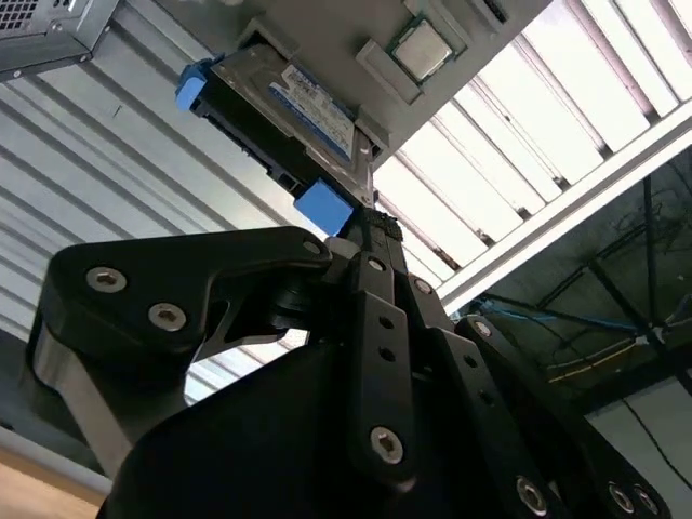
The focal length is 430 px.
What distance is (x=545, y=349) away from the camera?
1522 mm

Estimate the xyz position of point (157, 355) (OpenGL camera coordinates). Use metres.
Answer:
(-0.029, -0.015, -0.067)

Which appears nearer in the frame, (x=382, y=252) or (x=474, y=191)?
(x=382, y=252)

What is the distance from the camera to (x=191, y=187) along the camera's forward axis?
38.8 cm

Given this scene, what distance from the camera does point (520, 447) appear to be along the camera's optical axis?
74 millimetres

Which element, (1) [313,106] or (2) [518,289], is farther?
(2) [518,289]

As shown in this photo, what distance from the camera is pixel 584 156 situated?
356 mm

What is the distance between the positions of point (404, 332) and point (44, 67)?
0.314 meters

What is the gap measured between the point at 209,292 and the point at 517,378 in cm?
7.3

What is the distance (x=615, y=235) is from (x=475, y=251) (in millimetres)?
1139

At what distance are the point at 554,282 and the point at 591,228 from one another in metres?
0.211

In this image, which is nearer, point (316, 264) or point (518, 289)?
point (316, 264)

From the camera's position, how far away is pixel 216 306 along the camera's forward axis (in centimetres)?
9.4

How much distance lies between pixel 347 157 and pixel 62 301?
193 millimetres

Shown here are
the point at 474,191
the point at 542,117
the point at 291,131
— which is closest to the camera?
the point at 291,131

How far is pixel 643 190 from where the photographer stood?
122.4 centimetres

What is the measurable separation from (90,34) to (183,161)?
0.368 feet

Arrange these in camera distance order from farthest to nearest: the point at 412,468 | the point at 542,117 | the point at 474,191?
1. the point at 474,191
2. the point at 542,117
3. the point at 412,468

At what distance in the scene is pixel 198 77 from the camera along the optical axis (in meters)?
0.181

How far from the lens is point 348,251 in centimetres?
13.4

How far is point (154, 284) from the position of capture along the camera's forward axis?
0.077m

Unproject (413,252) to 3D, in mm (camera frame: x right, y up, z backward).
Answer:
(67, 5, -414)

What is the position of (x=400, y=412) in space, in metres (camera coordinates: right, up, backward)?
(0.009, -0.026, -0.071)
